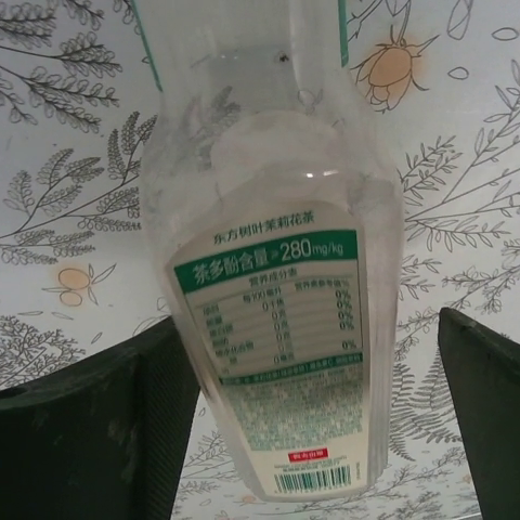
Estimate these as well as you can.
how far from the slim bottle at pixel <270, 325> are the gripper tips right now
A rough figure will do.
About 2in straight-line.
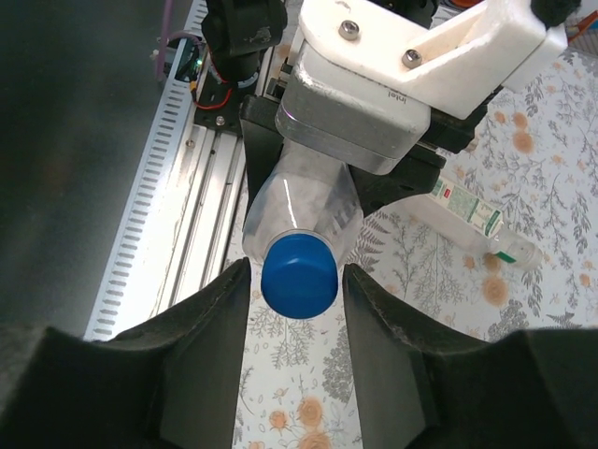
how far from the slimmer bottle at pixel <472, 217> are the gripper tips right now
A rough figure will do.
About 16in straight-line.
